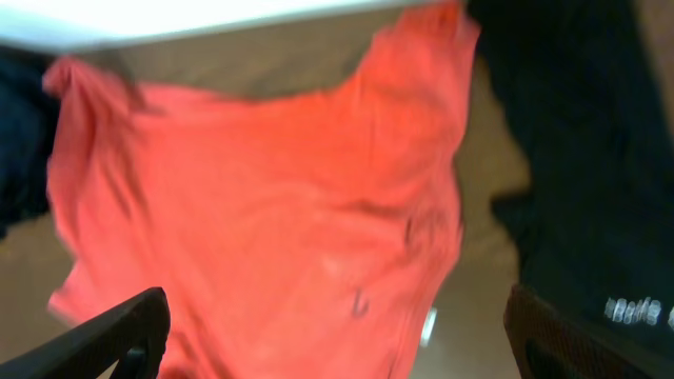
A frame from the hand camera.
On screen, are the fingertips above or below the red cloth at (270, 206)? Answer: Below.
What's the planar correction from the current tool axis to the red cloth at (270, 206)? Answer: Left: 8.9 cm, then down: 14.6 cm.
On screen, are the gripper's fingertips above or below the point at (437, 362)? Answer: Above.
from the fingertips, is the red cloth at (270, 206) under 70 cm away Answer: Yes.
